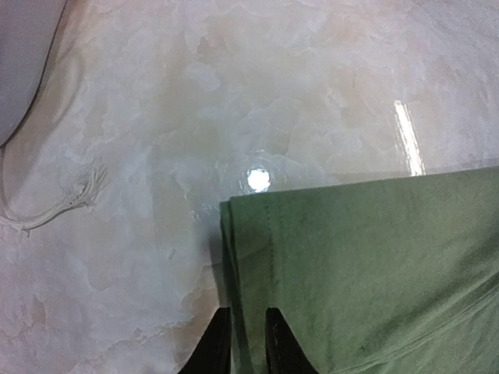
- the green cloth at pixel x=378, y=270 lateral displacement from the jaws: right: 0.073 m
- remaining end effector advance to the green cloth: 0.037 m
